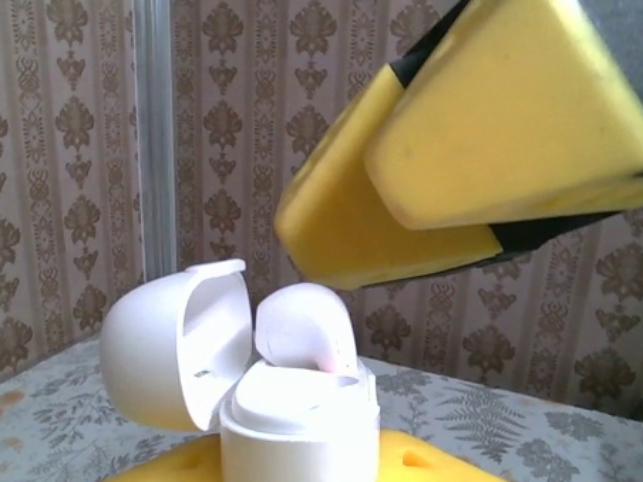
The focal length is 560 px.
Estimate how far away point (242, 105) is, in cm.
81.7
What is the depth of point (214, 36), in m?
0.81
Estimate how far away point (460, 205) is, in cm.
8.2
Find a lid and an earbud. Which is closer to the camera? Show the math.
Lid: at (177, 336), depth ≈ 6.5 cm
Earbud: at (303, 326), depth ≈ 9.0 cm
Compare the depths: 6.5 < 9.0
Answer: lid
